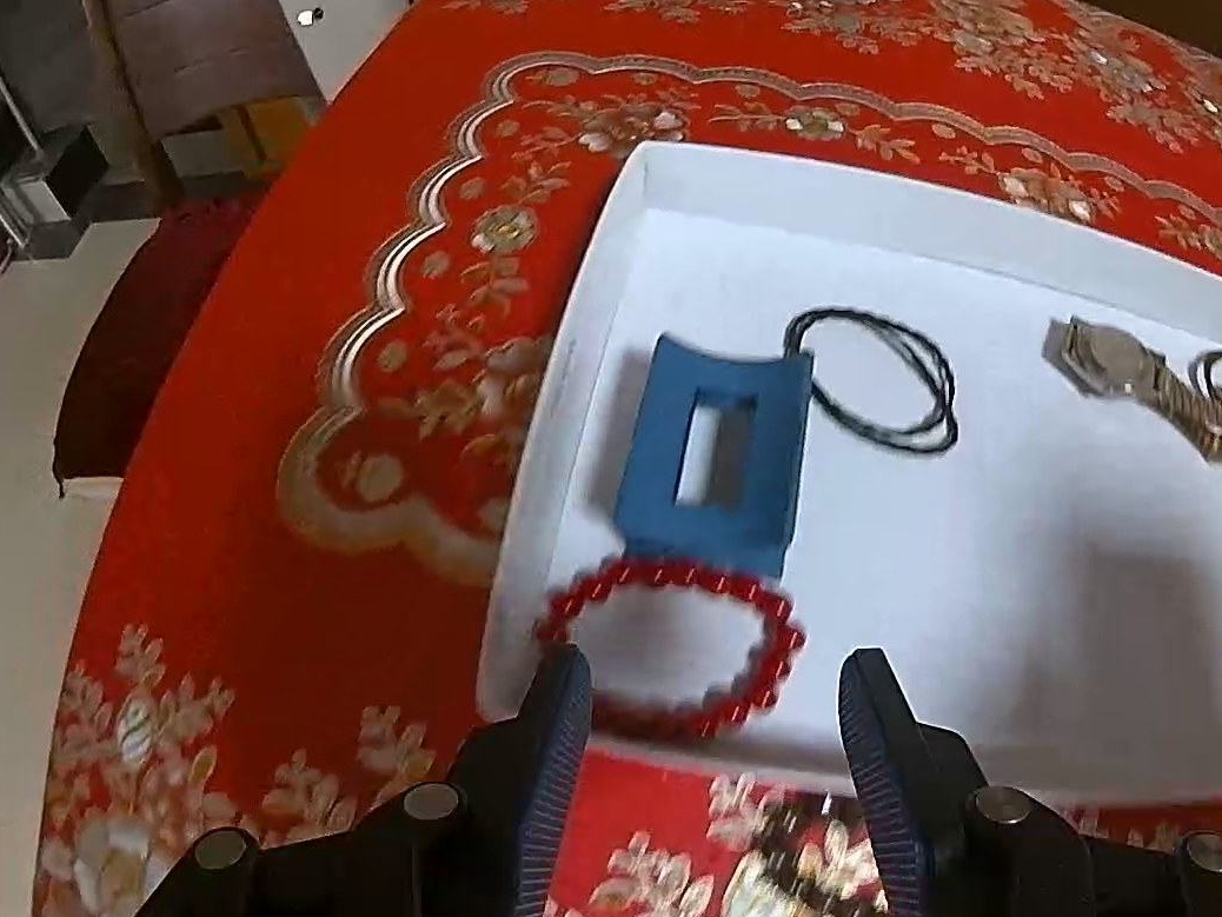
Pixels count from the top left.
estimated 3D distance, the white tray near column 1063, row 590 to the blue clip near column 743, row 531:
11.3 centimetres
the blue clip width estimate:
4.6 centimetres
the blue clip depth from viewpoint:
19.0 centimetres
